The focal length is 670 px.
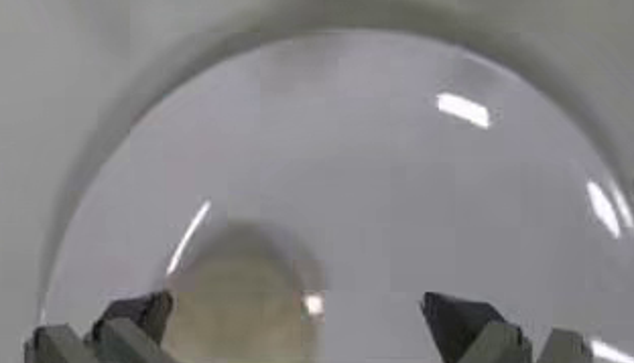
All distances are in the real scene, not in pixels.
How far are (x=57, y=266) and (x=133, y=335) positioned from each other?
16.1cm

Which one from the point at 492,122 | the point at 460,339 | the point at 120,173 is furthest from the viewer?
the point at 492,122

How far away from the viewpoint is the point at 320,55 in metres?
0.331

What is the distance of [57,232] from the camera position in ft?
1.089

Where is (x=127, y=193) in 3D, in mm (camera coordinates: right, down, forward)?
(-93, 6, 319)

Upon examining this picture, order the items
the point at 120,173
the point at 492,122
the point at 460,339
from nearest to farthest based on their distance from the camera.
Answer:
1. the point at 460,339
2. the point at 120,173
3. the point at 492,122

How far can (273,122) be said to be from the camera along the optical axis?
336 mm

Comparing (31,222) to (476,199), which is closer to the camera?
(31,222)

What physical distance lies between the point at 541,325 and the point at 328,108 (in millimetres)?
167

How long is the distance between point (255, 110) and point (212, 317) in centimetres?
10.8

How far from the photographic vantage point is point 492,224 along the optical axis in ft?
1.204

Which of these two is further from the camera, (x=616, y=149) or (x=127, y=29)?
(x=616, y=149)

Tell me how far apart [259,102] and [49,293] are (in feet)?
0.452

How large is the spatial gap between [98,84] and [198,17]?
0.204 ft

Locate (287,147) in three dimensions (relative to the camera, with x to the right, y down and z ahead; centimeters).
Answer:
(-1.6, -1.8, 34.1)

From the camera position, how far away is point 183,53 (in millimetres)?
340

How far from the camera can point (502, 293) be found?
0.371m

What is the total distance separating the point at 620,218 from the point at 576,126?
0.057 meters

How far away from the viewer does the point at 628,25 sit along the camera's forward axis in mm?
383

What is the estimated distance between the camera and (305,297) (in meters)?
0.352

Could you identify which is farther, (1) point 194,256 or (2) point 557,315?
(2) point 557,315

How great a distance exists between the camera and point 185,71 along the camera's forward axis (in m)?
0.341

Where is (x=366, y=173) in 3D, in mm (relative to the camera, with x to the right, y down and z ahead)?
(25, -5, 352)
